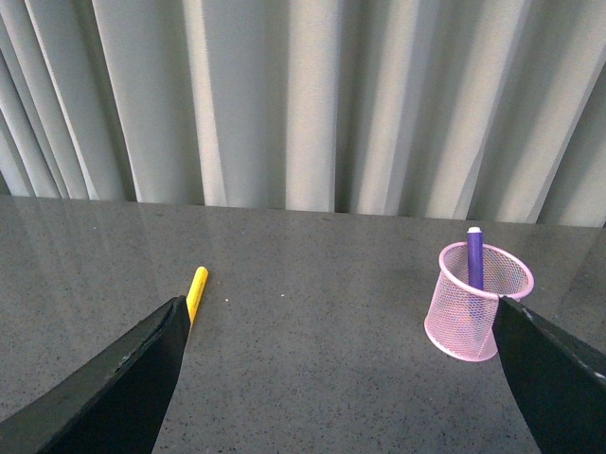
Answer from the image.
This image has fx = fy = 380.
**Question:** For this photo, is the spot at (427, 392) or the spot at (221, 48) closer to the camera?
**Answer:** the spot at (427, 392)

**Question:** Taking depth into account, what's the distance between the spot at (32, 366) and the spot at (455, 401)? Roughly is fine. Spell it out.
**Answer:** sixteen inches

**Question:** How far are the spot at (381, 96) and the spot at (288, 225) from each other? Roughly is fine. Spell it out.
**Answer:** ten inches

**Question:** How far from the spot at (221, 48) is the spot at (427, 392)? Roughly is fine. Spell it out.
**Answer:** twenty inches

**Question:** distance camera the spot at (288, 225)
Roughly is fine. Spell it out.
**Answer:** twenty-five inches

**Question:** Distance from camera: which is greater, the spot at (381, 96) or the spot at (32, 366)?
**Answer:** the spot at (381, 96)

**Question:** How far off is the spot at (455, 401) from whoever took this picture? Roughly is fine. Spell it out.
**Answer:** fourteen inches

